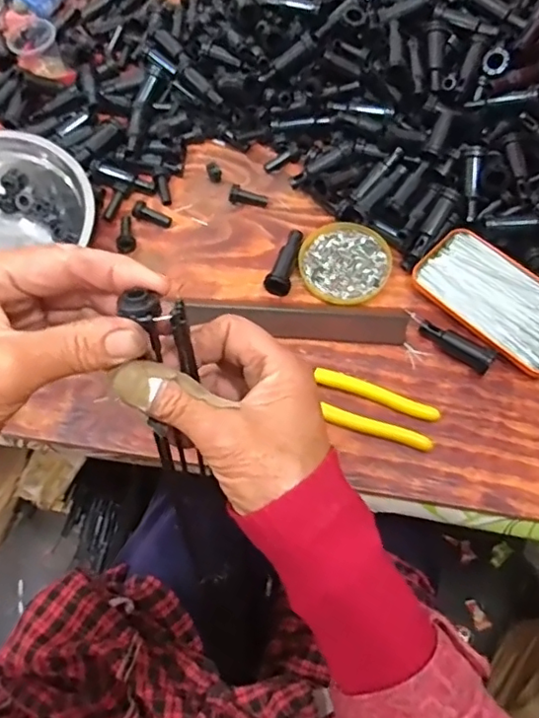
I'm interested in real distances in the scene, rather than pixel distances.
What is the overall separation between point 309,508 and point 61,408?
30.8cm

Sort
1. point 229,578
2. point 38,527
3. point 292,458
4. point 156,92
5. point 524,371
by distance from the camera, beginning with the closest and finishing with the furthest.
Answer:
point 292,458
point 524,371
point 229,578
point 156,92
point 38,527

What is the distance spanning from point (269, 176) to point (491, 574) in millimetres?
920

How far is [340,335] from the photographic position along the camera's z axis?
512 millimetres

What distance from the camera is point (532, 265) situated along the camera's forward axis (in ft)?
1.665

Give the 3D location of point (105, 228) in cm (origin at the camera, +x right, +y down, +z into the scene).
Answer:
(-16.1, -12.8, 57.0)

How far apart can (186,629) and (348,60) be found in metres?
0.574

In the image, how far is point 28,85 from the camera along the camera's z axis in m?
0.614

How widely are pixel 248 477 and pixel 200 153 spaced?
44.5 centimetres

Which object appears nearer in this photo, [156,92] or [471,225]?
[471,225]

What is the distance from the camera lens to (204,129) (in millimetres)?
610

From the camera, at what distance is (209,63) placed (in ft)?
2.012

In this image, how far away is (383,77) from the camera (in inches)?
22.81

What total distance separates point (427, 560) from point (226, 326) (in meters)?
1.064

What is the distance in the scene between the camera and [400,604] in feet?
0.921

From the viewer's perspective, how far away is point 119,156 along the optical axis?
0.583m

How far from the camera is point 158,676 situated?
46.3 cm

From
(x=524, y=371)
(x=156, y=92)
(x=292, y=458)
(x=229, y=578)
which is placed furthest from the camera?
(x=156, y=92)

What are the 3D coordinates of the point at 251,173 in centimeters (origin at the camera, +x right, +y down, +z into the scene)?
(-1.9, -19.2, 59.5)

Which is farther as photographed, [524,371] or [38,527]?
[38,527]

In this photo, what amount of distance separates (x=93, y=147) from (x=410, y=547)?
99.6cm

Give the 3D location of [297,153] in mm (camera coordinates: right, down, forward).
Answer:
(29, -213, 595)

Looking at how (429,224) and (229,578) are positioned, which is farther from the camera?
(229,578)
